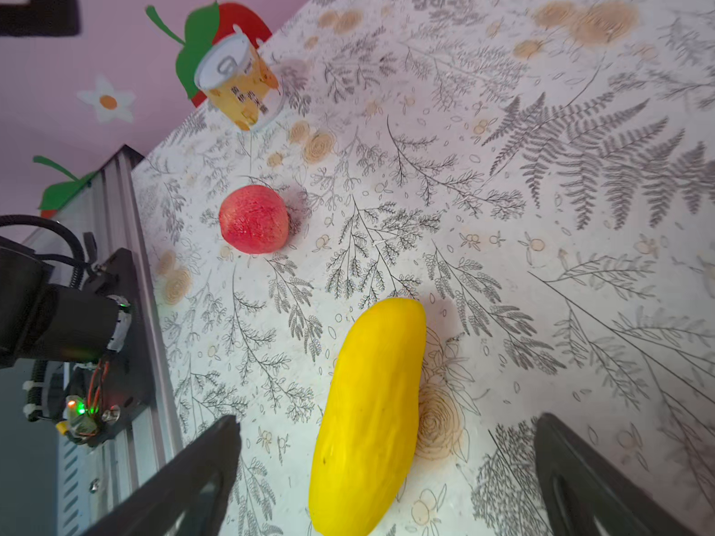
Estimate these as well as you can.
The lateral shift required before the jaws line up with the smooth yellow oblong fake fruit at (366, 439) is 0.3 inches left.
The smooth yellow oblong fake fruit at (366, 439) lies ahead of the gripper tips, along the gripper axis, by 1.4 inches.
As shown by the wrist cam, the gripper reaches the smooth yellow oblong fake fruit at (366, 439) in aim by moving down.
